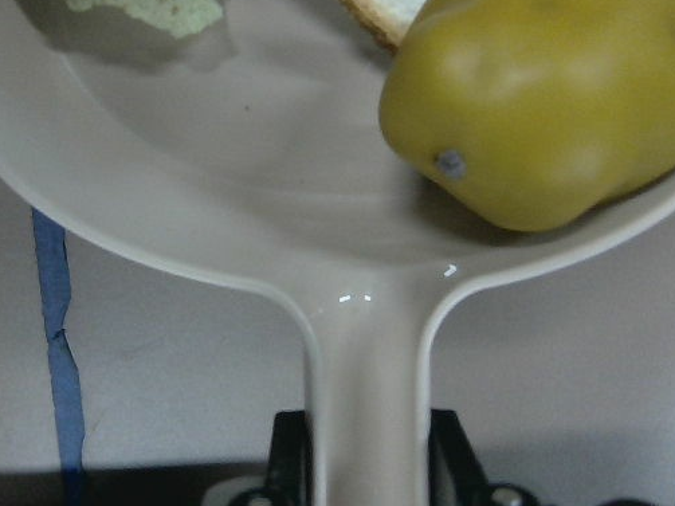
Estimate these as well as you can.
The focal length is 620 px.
Operator: Along the viewing direction, how far away is pixel (153, 424)? Answer in cm. A rough figure will do. Say it as you would aloud.
Robot: Twenty-three centimetres
Operator: Please tell me the depth of pixel (312, 482) as seen from the camera. Answer in cm. A rough figure will do. Say it as you would aloud.
Robot: Fourteen centimetres
Operator: What's farther from the viewpoint: pixel (579, 62) or pixel (313, 126)?
Robot: Pixel (313, 126)
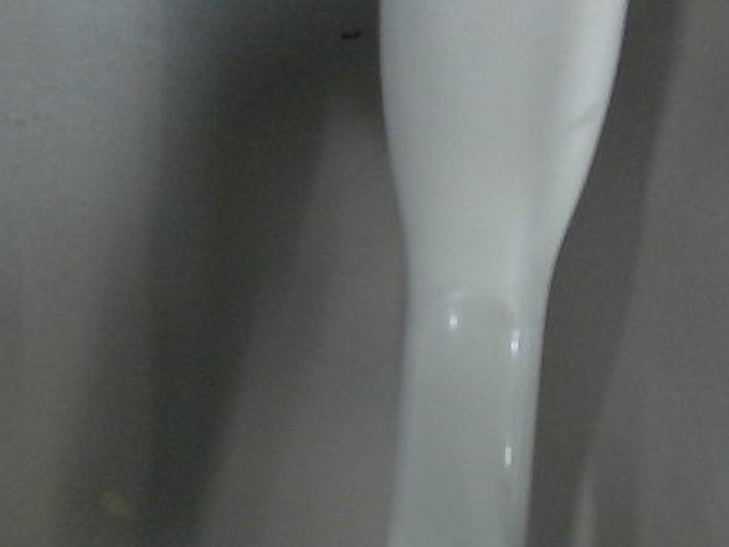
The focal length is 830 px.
Operator: Along the viewing direction, how far away is pixel (420, 542)? Answer in cm. A rough figure will do. Say it as you would aloud.
Robot: Fourteen centimetres
Operator: Please tell me the depth of pixel (688, 290) as seen from the camera. Answer in cm. A rough figure will do. Say it as you would aloud.
Robot: Nineteen centimetres
